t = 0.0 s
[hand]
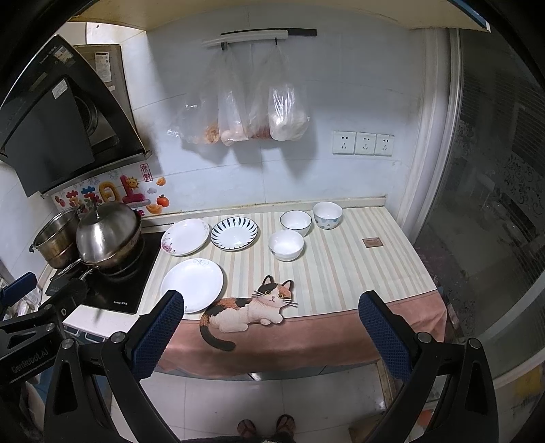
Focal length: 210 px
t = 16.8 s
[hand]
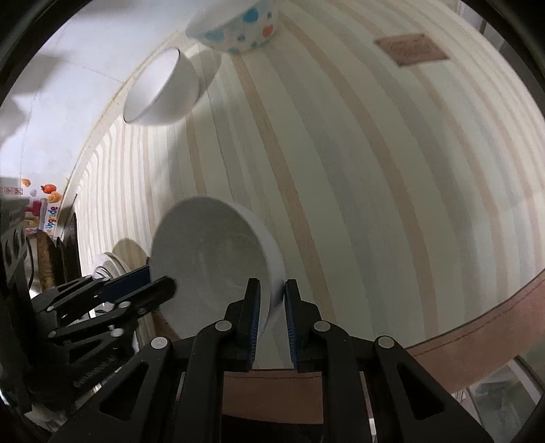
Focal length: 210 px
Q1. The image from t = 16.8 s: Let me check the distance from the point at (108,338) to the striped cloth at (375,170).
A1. About 198 mm, straight-line.

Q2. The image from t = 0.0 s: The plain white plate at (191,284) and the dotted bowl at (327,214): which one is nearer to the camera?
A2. The closer one is the plain white plate.

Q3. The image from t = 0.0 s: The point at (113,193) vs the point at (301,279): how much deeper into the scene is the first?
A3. Looks like 132 mm.

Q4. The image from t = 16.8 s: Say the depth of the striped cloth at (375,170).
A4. 138 mm, roughly.

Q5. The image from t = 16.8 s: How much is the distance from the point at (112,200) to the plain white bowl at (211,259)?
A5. ~283 mm

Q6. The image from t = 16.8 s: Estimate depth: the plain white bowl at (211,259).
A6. Close to 161 mm.

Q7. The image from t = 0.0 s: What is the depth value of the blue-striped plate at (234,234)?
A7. I'd estimate 781 mm.

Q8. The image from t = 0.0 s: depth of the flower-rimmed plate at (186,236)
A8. Roughly 792 mm from the viewpoint.

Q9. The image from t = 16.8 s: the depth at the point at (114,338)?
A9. Roughly 72 mm from the viewpoint.

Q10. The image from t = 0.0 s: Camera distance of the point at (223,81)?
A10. That's 473 mm.

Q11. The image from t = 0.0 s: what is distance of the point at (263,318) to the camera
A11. The depth is 523 mm.

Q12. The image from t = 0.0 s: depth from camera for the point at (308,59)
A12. 478 mm.

